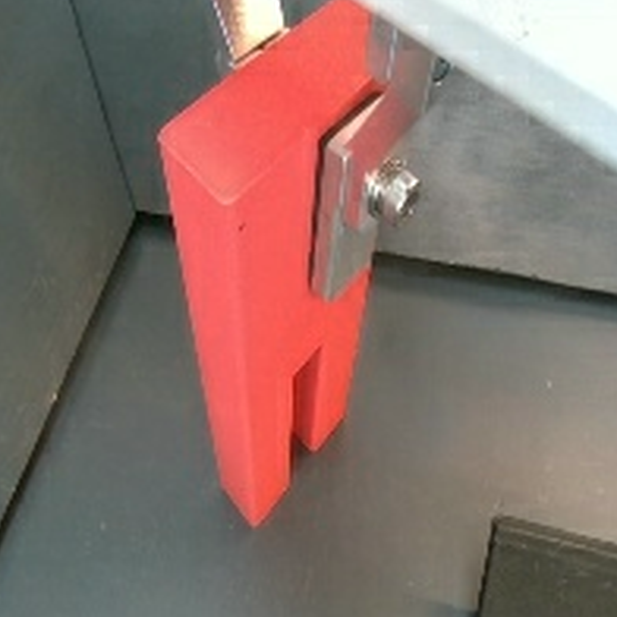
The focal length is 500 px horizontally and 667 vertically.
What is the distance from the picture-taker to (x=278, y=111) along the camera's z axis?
5.20 inches

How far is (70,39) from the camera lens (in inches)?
11.66

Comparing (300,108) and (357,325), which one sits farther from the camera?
(357,325)

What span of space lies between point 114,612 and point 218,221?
0.148m

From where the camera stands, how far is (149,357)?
0.863 ft

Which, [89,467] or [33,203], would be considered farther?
[33,203]

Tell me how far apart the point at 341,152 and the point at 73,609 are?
0.181 m

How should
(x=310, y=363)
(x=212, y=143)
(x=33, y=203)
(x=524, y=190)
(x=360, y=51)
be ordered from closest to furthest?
(x=212, y=143), (x=360, y=51), (x=310, y=363), (x=33, y=203), (x=524, y=190)

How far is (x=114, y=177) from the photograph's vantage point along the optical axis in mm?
301

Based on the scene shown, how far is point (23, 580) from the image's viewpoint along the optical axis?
20.4 cm

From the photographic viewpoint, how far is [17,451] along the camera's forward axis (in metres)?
0.221

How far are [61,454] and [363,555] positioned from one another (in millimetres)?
150

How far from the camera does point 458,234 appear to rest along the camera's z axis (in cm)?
28.2

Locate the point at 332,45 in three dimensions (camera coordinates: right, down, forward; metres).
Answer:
(0.007, -0.058, 0.148)

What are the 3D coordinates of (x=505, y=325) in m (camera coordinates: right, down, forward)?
(0.106, 0.007, 0.275)

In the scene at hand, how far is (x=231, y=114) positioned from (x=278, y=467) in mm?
122

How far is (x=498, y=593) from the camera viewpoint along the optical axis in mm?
186

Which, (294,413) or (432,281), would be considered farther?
(432,281)

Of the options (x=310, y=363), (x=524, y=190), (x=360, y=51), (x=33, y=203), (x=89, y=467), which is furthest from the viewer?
(x=524, y=190)

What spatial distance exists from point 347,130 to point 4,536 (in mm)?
205

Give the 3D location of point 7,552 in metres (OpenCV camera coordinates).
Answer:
(-0.137, 0.083, 0.210)

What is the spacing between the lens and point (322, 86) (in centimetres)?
13.9

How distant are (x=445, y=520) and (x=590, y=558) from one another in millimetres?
58
